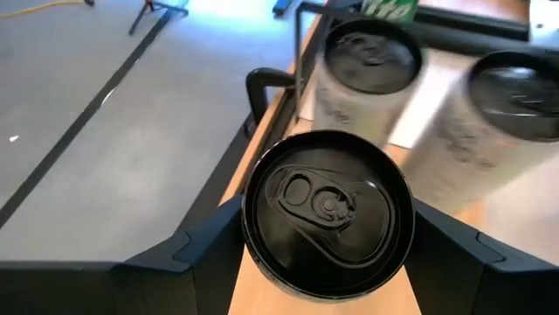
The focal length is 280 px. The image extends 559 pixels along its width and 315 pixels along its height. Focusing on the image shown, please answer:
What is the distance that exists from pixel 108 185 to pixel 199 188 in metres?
0.412

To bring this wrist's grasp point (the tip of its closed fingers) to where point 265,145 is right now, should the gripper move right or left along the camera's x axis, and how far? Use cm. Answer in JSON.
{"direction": "left", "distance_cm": 3.1}

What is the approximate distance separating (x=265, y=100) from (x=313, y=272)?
33.6 centimetres

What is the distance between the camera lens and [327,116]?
16.8 cm

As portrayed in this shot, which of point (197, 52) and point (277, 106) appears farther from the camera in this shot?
point (197, 52)

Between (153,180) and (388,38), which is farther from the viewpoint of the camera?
(153,180)

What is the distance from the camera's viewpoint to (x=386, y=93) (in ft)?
0.461

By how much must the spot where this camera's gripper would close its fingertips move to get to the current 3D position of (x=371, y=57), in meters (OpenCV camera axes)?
(0.037, -0.073, 0.039)

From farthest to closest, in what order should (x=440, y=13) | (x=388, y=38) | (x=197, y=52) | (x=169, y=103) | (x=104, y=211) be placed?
(x=197, y=52)
(x=169, y=103)
(x=104, y=211)
(x=440, y=13)
(x=388, y=38)

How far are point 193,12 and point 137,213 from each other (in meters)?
1.301

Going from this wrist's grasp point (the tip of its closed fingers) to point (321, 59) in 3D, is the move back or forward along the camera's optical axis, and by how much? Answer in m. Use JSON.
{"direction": "forward", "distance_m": 0.039}

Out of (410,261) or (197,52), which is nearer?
(410,261)

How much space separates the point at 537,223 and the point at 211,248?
371mm

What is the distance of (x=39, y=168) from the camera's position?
1296mm

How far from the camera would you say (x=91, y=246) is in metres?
1.121

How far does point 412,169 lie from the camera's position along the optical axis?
0.638 feet

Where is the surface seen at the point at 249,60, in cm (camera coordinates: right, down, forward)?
(-18.1, -54.9, 156.0)

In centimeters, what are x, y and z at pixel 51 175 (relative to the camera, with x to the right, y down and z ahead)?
(-105.0, 6.9, 127.5)

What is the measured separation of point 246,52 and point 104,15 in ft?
3.371

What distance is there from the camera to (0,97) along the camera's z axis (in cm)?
150.9

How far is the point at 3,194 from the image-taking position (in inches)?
48.85

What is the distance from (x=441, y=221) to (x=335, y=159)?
1.39 inches

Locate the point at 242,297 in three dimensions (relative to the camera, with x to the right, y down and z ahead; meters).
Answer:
(-0.034, 0.115, 0.238)

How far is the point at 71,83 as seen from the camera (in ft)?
5.036

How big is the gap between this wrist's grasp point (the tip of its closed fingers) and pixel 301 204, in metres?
0.025

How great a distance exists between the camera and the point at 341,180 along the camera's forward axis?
9.0 cm

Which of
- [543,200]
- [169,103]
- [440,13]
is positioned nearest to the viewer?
[543,200]
